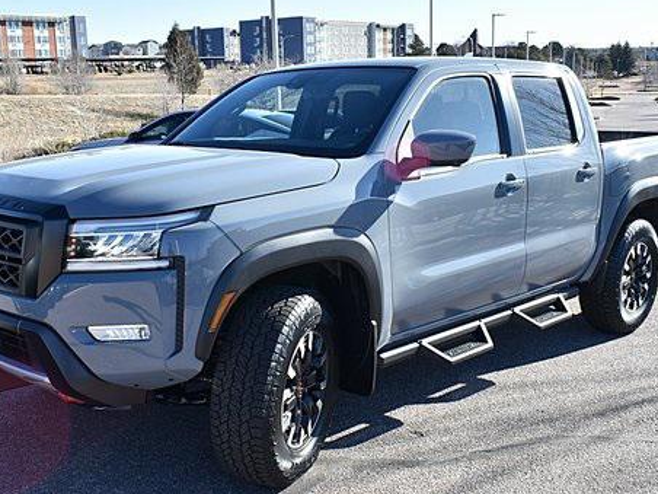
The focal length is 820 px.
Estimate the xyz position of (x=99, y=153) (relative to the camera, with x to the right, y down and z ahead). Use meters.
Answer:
(-1.17, -0.48, 4.12)

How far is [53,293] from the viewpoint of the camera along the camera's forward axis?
3.11 metres

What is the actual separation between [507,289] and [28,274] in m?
2.71

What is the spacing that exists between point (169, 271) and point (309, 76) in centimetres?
198

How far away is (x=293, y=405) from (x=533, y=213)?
196 cm

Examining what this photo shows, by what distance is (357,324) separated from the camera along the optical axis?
3.86m

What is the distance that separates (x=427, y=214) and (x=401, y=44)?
55.3 meters

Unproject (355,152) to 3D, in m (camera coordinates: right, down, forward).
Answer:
(0.13, -0.45, 3.89)

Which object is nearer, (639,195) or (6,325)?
(6,325)

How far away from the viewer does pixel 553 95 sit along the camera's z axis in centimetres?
530

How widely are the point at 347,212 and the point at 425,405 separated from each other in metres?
1.56

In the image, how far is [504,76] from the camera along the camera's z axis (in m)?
4.83

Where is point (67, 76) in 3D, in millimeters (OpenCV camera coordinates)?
(-21601, -14086, 66455)

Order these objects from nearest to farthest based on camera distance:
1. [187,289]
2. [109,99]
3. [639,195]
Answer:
[187,289] → [639,195] → [109,99]

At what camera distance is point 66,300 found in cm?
310

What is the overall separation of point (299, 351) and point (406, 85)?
1.50 m

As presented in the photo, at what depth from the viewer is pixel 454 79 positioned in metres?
4.47

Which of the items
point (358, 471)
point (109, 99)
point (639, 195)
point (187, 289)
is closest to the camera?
point (187, 289)

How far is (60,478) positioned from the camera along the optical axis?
372 centimetres

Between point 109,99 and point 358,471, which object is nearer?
point 358,471

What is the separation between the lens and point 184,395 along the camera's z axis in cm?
353

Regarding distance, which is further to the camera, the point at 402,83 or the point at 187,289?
the point at 402,83

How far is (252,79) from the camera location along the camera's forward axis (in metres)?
5.17
